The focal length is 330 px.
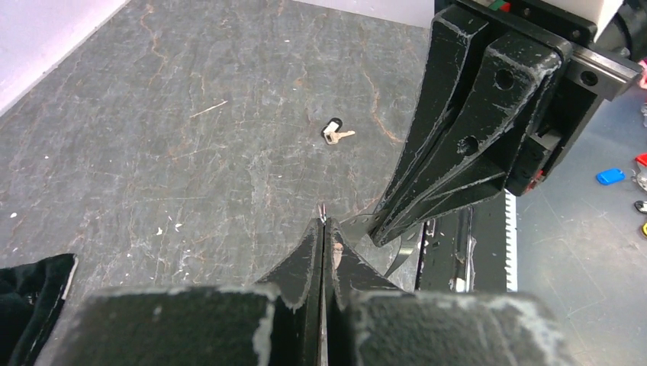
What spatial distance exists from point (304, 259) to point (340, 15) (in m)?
0.756

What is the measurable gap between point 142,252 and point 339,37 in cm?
54.8

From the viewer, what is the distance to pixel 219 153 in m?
0.520

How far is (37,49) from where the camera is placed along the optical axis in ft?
1.953

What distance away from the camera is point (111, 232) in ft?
1.453

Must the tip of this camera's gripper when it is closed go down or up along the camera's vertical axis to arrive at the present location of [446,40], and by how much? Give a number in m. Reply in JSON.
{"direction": "up", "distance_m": 0.077}

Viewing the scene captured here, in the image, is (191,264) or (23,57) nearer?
(191,264)

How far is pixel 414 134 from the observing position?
16.3 centimetres

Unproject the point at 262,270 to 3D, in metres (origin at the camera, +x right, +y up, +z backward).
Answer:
(-0.087, -0.112, -0.428)

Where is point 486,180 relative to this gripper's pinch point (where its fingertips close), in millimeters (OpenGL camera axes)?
(85, 21, -24)

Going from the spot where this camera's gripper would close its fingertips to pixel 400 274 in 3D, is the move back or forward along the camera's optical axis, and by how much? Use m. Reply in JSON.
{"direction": "forward", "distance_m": 0.285}

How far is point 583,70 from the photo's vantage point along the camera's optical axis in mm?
115

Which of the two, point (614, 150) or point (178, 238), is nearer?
point (178, 238)

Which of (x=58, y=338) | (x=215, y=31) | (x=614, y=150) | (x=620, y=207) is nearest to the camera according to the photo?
(x=58, y=338)

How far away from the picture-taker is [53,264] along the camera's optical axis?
1.305 ft

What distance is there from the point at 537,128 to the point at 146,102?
23.64 inches

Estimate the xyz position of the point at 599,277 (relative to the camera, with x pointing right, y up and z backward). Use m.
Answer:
(0.368, -0.127, -0.444)

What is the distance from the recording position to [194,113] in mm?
561

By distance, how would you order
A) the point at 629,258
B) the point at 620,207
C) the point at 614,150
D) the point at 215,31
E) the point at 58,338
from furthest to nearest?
the point at 215,31
the point at 614,150
the point at 620,207
the point at 629,258
the point at 58,338

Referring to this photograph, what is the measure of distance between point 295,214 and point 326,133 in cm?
15.7

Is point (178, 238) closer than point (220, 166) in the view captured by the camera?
Yes

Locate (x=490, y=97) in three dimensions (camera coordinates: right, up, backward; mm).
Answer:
(63, 34, -128)

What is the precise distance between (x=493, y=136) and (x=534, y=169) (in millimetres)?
44

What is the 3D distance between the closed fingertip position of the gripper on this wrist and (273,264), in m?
0.305

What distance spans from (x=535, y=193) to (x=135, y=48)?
770mm

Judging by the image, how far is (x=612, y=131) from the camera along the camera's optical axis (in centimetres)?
59.2

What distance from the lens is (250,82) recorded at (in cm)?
60.9
